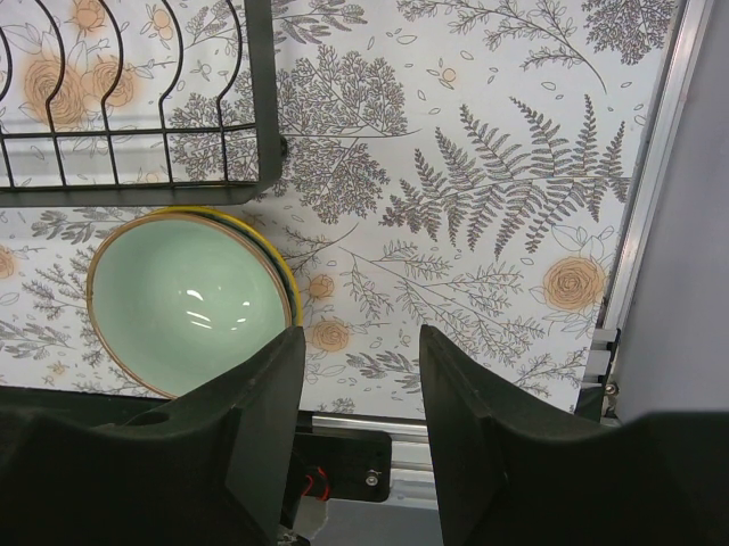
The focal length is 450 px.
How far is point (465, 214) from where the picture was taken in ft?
0.959

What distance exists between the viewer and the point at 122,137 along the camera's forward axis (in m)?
0.292

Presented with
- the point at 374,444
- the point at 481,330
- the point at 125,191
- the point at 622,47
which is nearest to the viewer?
the point at 622,47

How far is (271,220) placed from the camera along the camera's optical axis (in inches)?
12.00

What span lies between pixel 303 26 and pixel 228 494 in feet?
0.863

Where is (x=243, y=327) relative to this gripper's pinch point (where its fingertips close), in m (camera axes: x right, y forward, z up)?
(-0.077, 0.137, -0.012)

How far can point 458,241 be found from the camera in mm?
300

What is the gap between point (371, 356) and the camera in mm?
338

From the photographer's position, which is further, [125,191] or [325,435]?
[325,435]

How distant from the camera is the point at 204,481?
0.060 m

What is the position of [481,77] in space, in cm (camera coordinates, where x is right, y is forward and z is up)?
(6.8, 26.2, 11.8)

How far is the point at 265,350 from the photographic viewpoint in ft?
0.386

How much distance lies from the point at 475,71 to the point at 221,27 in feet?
0.500

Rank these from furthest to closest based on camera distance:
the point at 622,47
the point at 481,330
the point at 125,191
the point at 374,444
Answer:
the point at 374,444, the point at 481,330, the point at 125,191, the point at 622,47

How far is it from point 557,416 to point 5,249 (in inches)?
15.67

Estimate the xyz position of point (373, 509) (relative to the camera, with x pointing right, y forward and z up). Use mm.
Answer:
(7, 396, -206)

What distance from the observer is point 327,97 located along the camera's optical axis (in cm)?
27.3

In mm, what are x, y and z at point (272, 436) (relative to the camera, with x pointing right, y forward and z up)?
(-21, 100, -35)

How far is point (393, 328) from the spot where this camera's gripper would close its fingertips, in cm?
18.0

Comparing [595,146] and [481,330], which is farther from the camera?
[481,330]

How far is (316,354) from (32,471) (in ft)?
1.018

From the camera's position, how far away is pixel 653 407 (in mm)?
327

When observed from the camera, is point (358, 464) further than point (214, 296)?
Yes

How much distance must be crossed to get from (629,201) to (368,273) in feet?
0.610

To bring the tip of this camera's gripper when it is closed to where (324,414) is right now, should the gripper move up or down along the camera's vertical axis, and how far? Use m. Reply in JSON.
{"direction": "down", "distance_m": 0.092}

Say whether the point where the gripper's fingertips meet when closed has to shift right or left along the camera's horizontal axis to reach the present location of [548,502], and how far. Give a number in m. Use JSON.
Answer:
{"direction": "right", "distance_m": 0.023}

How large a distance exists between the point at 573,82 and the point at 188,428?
27.8 centimetres
